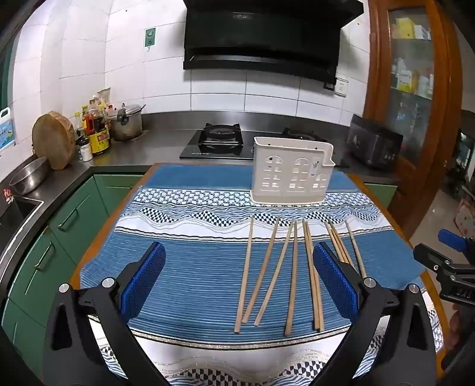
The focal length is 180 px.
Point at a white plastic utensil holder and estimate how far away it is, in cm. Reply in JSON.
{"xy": [292, 175], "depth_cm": 38.9}
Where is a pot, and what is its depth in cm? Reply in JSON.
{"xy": [126, 122], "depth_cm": 79.7}
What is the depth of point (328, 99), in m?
0.981
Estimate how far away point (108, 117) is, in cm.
78.9
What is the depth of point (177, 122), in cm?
103.7
